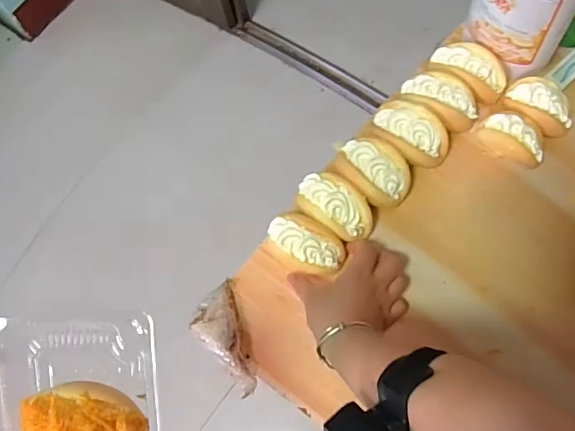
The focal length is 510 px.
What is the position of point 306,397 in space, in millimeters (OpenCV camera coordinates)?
(19, 189, 509)

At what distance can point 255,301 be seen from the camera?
553 millimetres

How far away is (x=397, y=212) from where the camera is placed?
579 mm

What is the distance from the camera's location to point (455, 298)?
21.41 inches

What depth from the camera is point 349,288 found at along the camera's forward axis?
485 millimetres

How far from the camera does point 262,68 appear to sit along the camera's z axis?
154.3cm

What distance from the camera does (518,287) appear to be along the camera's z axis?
543mm

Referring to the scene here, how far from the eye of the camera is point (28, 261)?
1354 mm

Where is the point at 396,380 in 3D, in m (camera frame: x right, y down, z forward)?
(0.078, 0.117, 0.345)

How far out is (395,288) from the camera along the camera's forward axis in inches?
20.27

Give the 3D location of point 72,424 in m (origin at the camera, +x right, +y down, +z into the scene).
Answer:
(-0.140, 0.125, 0.283)

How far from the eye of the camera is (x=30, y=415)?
0.947 feet
